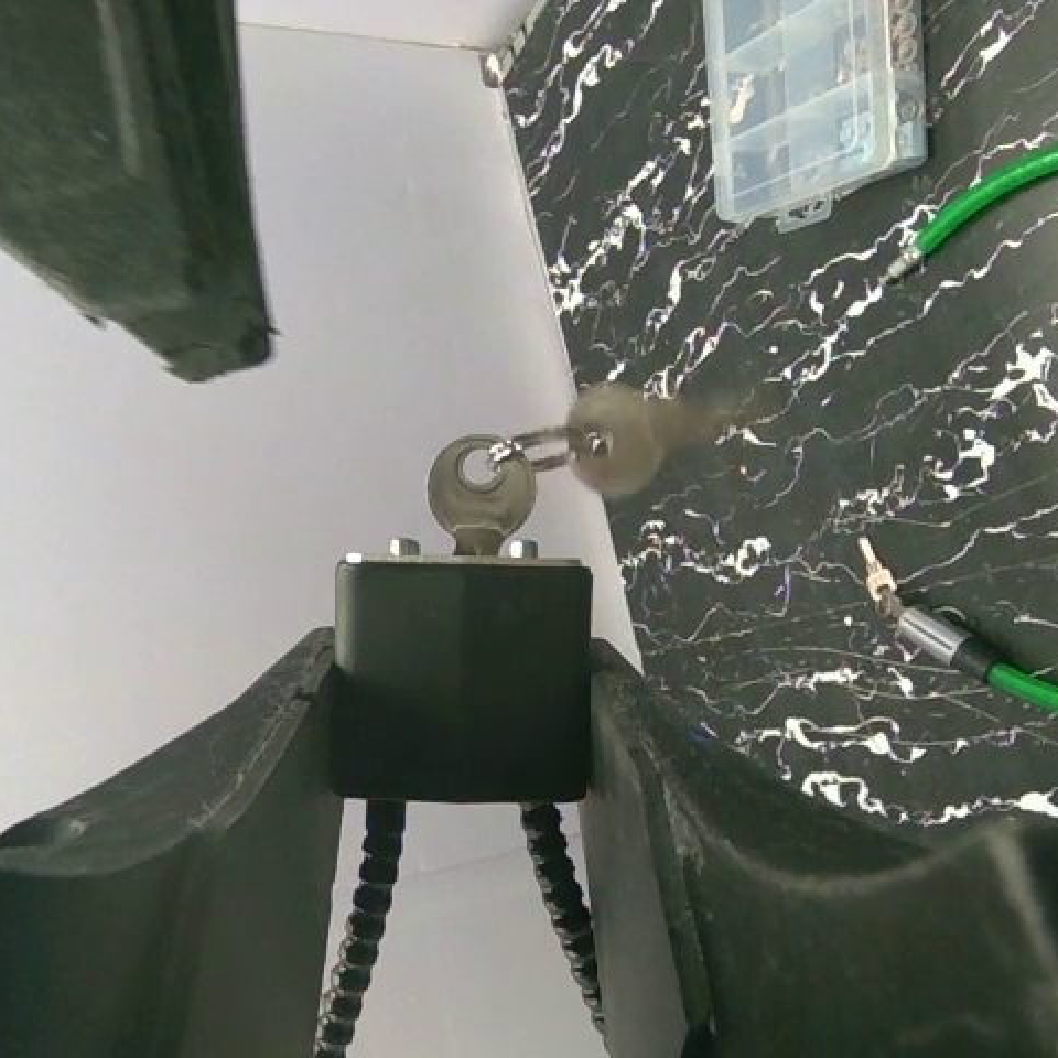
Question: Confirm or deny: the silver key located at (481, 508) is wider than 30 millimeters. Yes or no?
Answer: no

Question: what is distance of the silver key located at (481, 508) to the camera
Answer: 125 millimeters

